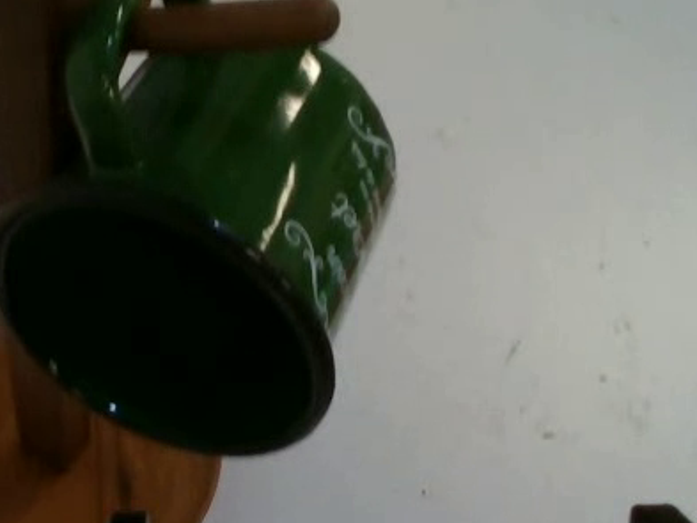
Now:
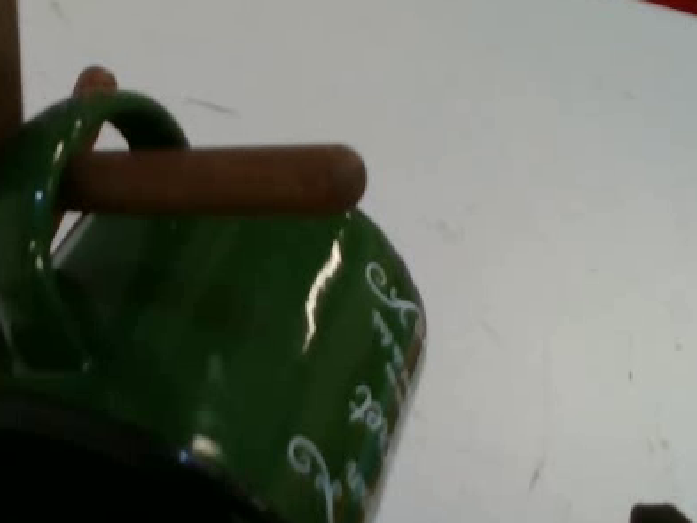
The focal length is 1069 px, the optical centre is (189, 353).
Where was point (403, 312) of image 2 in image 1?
[376, 147]
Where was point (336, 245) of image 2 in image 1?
[321, 82]
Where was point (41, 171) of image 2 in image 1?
[111, 22]
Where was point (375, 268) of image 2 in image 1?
[354, 110]
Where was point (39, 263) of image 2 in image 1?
[111, 93]
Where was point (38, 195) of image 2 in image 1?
[109, 41]
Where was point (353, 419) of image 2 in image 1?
[334, 216]
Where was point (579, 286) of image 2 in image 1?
[560, 190]
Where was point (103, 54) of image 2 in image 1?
out of view
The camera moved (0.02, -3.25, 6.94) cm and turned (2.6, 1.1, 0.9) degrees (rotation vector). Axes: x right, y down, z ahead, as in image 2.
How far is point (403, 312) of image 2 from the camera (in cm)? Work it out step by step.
Same point in image 1: (376, 147)
Lens distortion: small
With the camera's turn undone = (376, 147) rotated by (-2.6, -1.1, -0.9) degrees = (351, 195)
Parallax in y = 195 - 312 = -117 px
Pixels from centre = 195 - 353 = -158 px
Depth = (focal length * move down - pixels from centre * move ahead) / parallax = (1069 * (-3.25) - (-158) * 6.94) / (-117) = (-3474.25 - (-1096.52)) / (-117) = -2377.73 / (-117) = 20.3 cm
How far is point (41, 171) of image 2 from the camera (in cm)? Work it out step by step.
Same point in image 1: (111, 22)
Lens distortion: small
With the camera's turn undone = (111, 22) rotated by (-2.6, -1.1, -0.9) degrees = (87, 75)
Parallax in y = 75 - 171 = -96 px
Pixels from centre = 75 - 353 = -278 px
Depth = (focal length * move down - pixels from centre * move ahead) / parallax = (1069 * (-3.25) - (-278) * 6.94) / (-96) = (-3474.25 - (-1929.32)) / (-96) = -1544.93 / (-96) = 16.1 cm
